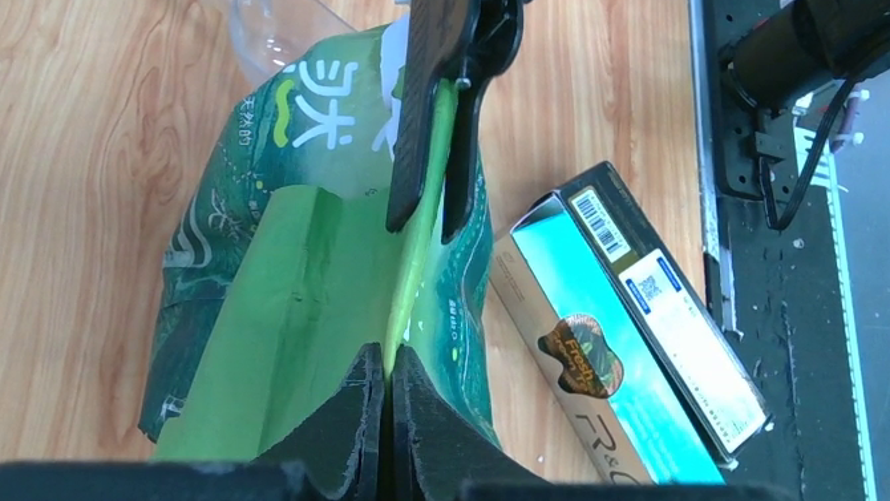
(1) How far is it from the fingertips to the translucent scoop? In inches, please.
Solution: 10.1 inches
